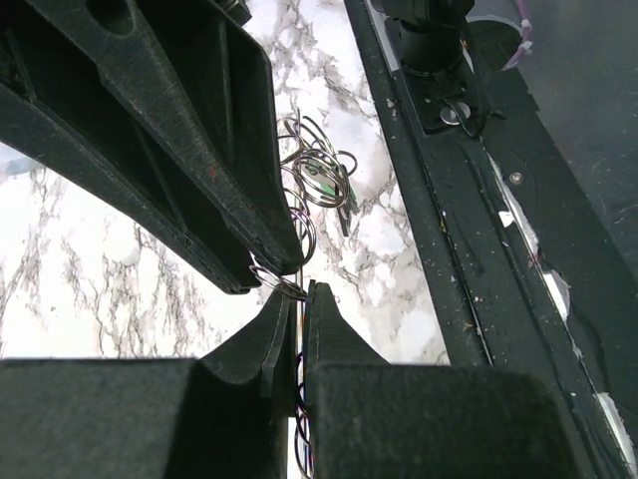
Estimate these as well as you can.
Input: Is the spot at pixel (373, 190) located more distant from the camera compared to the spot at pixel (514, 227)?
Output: Yes.
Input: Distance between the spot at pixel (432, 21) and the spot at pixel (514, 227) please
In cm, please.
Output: ~20.1 centimeters
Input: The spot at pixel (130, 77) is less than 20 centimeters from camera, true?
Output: Yes.
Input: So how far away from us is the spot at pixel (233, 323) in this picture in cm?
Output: Around 38.1 centimeters.
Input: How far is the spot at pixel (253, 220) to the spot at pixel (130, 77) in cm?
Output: Straight line: 4.6 centimeters.
